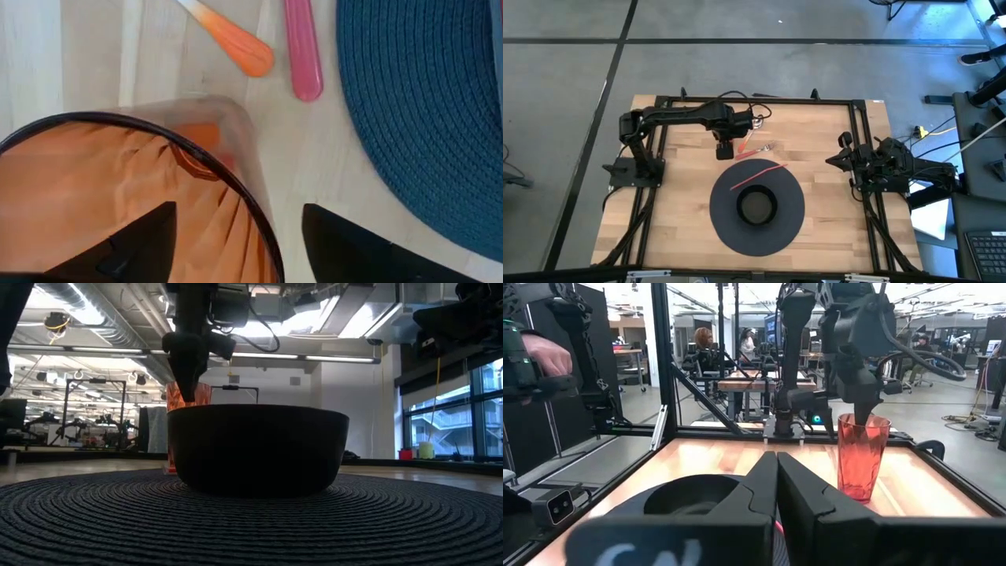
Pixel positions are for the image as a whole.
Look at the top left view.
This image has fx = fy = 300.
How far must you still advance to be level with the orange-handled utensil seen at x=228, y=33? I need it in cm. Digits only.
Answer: 11.3
